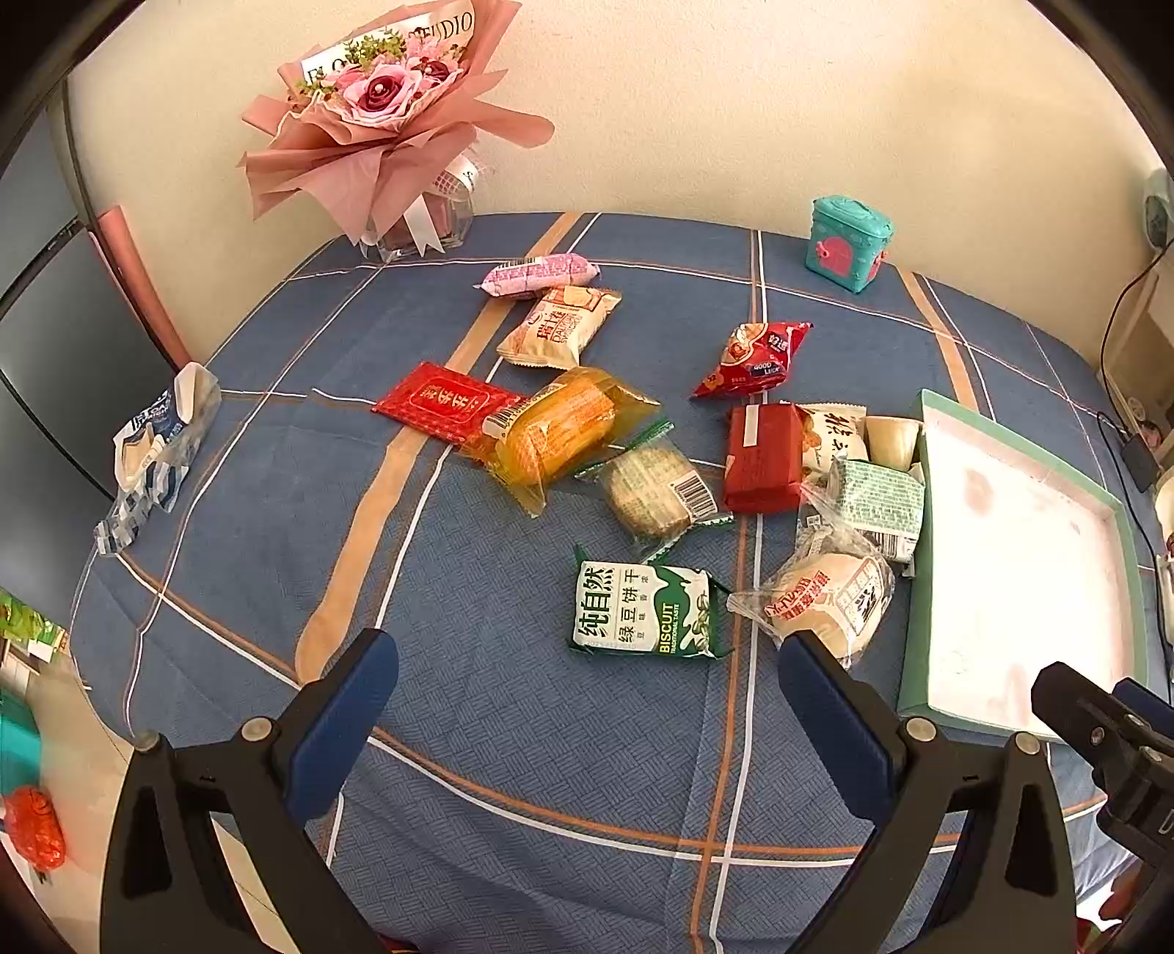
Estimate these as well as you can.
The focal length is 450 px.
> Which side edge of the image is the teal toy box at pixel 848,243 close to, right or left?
right
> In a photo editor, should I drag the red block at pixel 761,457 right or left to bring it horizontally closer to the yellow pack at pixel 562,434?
left
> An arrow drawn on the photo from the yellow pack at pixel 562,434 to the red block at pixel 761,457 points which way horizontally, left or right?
right
